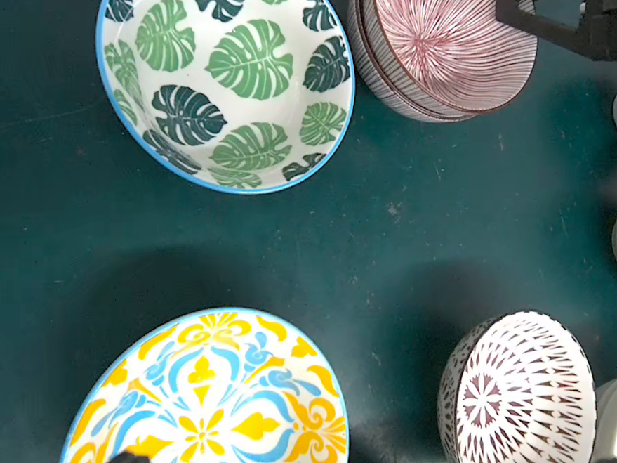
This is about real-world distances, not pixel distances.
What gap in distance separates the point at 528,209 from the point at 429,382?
15.1 cm

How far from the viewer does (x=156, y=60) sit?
255 millimetres

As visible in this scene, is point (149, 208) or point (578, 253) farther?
point (578, 253)

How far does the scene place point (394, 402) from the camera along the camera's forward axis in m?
0.299

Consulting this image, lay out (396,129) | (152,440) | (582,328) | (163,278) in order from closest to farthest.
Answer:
(152,440) < (163,278) < (396,129) < (582,328)

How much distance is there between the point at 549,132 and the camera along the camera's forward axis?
36.8 centimetres

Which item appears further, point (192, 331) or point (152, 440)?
point (152, 440)

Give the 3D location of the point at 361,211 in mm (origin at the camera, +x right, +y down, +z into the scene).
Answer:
(36, -13, 304)

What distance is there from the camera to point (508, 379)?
12.22 inches

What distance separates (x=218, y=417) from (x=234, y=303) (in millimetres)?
55

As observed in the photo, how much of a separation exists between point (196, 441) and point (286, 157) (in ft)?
0.465

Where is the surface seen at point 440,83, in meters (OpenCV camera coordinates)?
(0.085, -0.088, 0.289)

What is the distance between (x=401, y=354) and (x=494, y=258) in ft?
0.331

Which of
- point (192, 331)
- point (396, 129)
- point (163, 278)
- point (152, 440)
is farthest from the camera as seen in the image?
point (396, 129)

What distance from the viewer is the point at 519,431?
0.998ft

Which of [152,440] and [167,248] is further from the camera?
[167,248]

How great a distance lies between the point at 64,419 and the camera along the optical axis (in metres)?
0.242

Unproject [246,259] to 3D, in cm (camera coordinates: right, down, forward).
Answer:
(-3.3, 1.4, 27.7)

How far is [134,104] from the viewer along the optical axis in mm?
223

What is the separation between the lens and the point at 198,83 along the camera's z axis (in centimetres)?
26.6

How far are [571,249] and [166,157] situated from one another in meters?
0.319

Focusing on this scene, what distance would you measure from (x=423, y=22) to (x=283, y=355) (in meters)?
0.212

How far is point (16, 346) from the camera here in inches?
9.41
